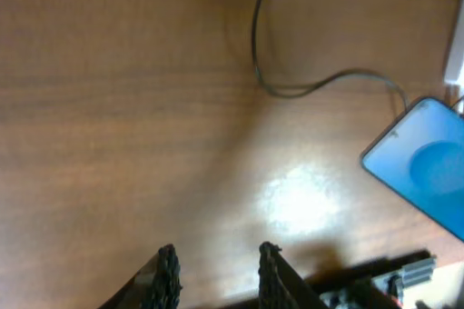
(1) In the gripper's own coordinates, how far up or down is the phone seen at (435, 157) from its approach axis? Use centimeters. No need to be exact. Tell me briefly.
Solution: You'd move 3 centimeters down.
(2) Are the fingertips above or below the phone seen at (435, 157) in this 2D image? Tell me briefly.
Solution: The fingertips appear below the phone seen at (435, 157) in the 2D image.
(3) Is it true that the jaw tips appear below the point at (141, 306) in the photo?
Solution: No.
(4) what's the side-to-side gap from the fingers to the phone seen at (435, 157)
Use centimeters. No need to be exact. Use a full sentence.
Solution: The sideways correction needed to align the end effector with the phone seen at (435, 157) is 17 centimeters right.
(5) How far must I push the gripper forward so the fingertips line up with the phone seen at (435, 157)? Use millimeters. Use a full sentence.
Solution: Along the tool axis, the phone seen at (435, 157) sits beyond the tool tip by 136 millimeters.
